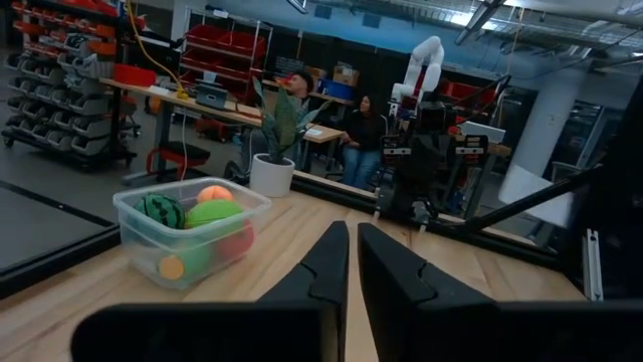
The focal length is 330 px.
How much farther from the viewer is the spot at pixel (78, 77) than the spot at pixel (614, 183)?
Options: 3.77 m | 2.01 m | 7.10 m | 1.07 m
2.01 m
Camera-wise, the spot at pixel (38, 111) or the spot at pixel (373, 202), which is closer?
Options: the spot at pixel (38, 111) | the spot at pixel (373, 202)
the spot at pixel (373, 202)
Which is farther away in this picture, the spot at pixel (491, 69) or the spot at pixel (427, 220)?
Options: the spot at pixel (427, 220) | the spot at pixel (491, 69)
the spot at pixel (491, 69)
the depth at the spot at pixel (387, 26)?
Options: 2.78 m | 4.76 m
4.76 m
